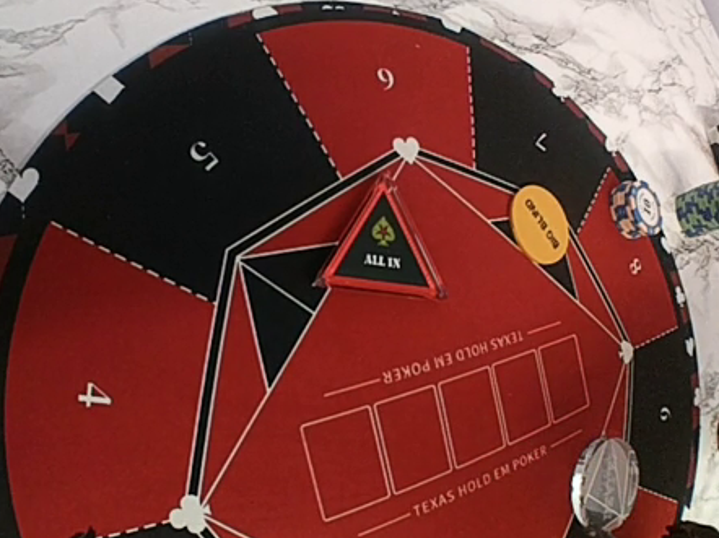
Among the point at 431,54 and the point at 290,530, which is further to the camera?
the point at 431,54

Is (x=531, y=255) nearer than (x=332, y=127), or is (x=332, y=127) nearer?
(x=332, y=127)

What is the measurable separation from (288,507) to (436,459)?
0.079 m

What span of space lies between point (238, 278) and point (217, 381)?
0.045 metres

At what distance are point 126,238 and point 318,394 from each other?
107 millimetres

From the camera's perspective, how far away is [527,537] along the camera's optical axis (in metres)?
0.276

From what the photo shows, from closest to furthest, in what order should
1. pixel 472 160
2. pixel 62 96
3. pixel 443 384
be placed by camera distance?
pixel 62 96, pixel 443 384, pixel 472 160

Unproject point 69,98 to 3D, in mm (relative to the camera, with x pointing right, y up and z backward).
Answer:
(-129, 78, -215)

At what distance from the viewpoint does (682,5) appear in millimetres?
557

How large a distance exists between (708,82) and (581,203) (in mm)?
359

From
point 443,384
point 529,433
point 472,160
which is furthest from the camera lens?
point 472,160

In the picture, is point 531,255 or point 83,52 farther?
point 531,255

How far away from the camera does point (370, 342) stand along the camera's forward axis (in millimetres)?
256

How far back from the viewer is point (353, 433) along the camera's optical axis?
24.2 centimetres

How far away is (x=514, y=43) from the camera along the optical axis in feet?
1.183

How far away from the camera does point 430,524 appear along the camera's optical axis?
0.821 ft

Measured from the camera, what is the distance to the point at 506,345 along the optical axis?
293 millimetres

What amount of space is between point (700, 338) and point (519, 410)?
0.230m

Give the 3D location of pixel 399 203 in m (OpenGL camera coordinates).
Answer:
(0.020, 0.033, -0.275)

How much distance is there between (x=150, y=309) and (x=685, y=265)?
1.348 ft

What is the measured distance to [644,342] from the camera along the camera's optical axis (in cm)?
35.6

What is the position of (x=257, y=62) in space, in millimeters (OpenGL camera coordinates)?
(-50, 104, -261)

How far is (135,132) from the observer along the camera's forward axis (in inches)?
8.85
